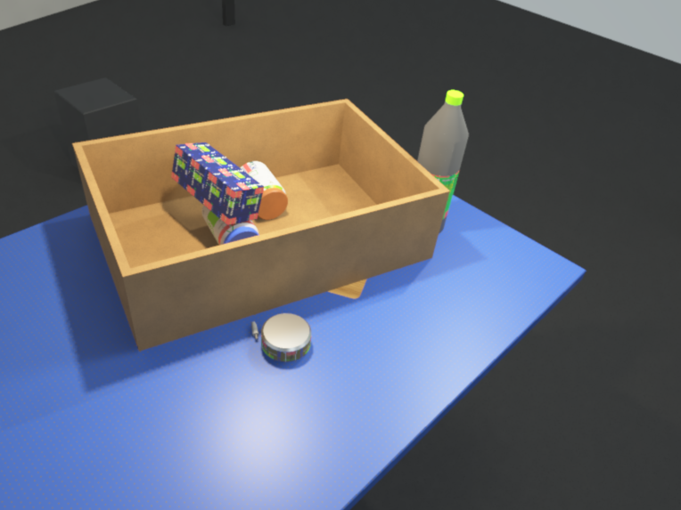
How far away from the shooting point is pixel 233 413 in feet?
2.881

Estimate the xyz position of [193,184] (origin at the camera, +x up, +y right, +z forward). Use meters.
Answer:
(0.136, -0.283, 1.110)

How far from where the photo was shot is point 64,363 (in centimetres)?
91.9

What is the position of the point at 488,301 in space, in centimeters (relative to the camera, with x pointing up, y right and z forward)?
(-9.0, 28.9, 111.6)

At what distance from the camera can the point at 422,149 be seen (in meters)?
1.151

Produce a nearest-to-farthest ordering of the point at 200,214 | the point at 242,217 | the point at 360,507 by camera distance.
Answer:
the point at 242,217 < the point at 200,214 < the point at 360,507

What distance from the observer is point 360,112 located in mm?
1295

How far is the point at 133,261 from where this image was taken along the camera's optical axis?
110.5cm

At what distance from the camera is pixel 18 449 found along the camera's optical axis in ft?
2.641

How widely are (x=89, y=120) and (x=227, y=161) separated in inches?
61.18

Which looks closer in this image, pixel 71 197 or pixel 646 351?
pixel 646 351

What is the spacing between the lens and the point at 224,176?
1064 millimetres

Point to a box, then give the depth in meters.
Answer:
(217,182), 1.058 meters

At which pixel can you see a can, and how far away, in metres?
[286, 337], 0.955 metres

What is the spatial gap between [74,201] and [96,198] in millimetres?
1719

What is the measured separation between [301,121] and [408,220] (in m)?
0.388

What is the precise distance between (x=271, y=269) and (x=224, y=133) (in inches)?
15.48

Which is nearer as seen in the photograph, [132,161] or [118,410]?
[118,410]

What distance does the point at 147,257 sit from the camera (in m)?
1.116
